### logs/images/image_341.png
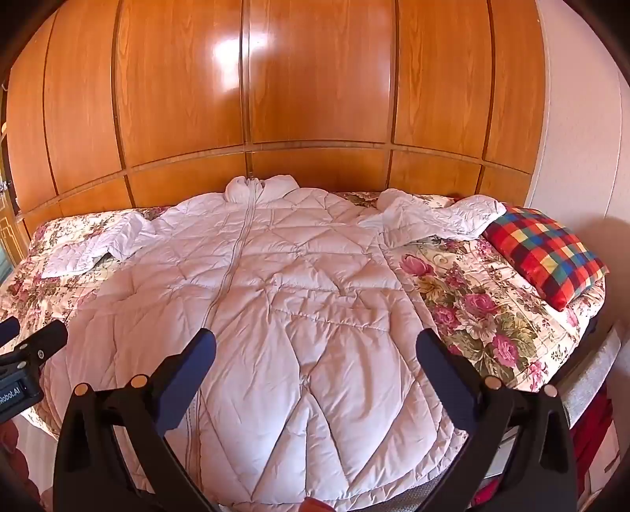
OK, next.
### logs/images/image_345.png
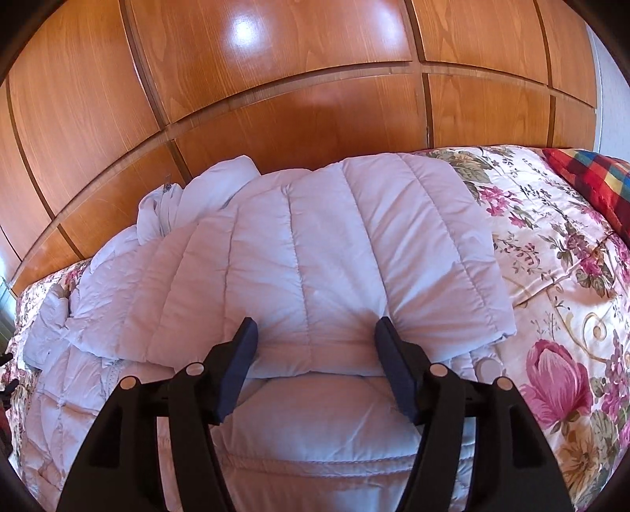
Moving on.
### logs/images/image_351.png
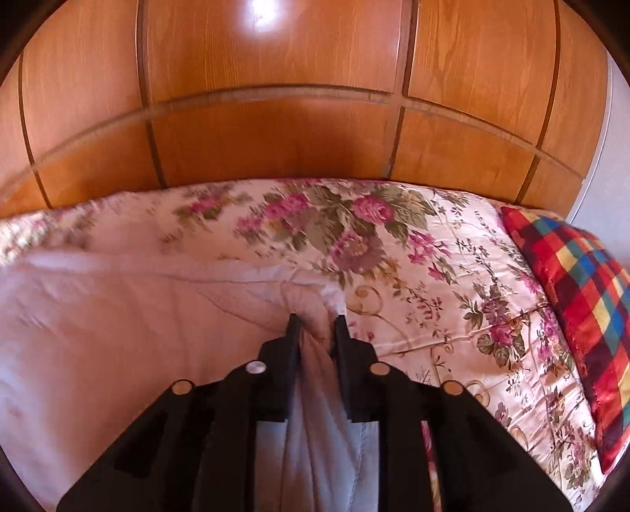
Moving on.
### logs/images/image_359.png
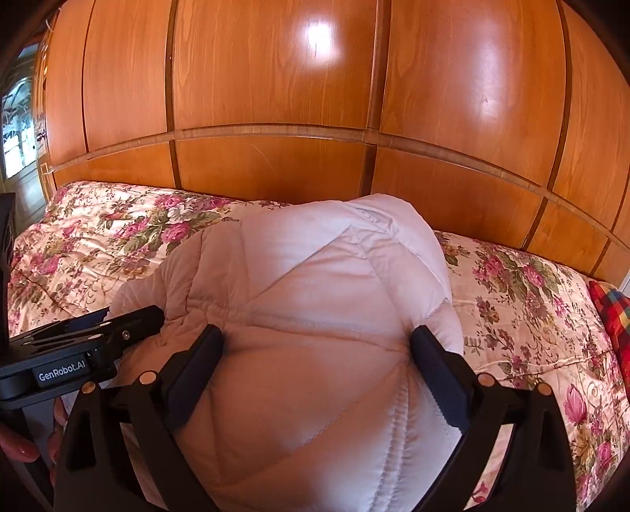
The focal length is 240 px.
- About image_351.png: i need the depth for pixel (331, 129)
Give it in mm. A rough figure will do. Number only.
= 327
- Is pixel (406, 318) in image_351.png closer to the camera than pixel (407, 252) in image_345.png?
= No.
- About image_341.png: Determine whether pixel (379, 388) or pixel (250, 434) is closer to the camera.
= pixel (250, 434)
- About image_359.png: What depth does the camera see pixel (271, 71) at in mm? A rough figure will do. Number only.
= 295
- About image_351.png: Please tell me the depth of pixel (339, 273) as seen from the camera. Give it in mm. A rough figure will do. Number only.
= 230
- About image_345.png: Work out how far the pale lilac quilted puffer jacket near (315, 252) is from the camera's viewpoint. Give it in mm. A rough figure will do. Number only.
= 142
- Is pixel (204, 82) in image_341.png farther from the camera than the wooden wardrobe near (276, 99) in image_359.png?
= Yes.
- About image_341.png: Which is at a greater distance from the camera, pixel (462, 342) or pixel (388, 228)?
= pixel (388, 228)
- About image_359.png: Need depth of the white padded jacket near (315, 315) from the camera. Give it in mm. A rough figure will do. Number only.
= 111
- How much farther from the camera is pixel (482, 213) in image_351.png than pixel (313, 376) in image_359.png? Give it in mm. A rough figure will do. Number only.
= 225
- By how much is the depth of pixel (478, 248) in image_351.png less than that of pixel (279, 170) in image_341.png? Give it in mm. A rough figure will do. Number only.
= 336
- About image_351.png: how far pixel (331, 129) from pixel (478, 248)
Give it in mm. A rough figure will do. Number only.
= 273
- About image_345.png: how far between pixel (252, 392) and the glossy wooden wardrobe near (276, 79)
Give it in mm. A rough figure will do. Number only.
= 346
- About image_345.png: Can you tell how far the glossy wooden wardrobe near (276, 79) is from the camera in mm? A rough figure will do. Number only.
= 255
